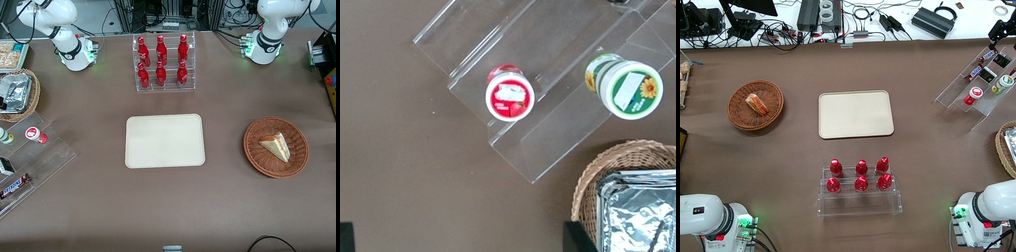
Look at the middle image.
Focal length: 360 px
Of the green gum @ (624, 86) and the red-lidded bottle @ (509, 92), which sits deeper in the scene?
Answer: The red-lidded bottle, by depth.
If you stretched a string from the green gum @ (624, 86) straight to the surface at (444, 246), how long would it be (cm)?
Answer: My estimate is 47.6 centimeters.
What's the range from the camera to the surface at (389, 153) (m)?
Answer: The depth is 0.598 meters.
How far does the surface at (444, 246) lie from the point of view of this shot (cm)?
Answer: That's 66.6 centimeters.
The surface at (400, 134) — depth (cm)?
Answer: About 58.8 centimeters from the camera.
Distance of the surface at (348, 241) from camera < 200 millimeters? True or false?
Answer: True
